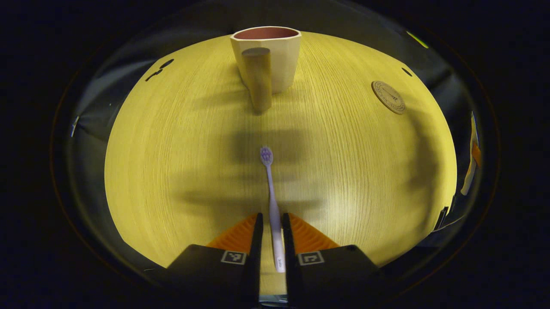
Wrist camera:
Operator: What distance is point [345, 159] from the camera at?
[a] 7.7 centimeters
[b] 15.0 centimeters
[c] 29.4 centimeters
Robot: b
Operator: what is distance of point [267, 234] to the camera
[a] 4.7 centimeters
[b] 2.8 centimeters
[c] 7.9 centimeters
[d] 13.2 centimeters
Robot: d
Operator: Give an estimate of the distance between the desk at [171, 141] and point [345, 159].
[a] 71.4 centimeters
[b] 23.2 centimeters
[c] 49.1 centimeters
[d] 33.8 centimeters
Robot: b
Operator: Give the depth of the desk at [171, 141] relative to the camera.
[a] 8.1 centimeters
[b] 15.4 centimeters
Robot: b
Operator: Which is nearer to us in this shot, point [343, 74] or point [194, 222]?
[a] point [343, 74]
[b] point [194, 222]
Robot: b
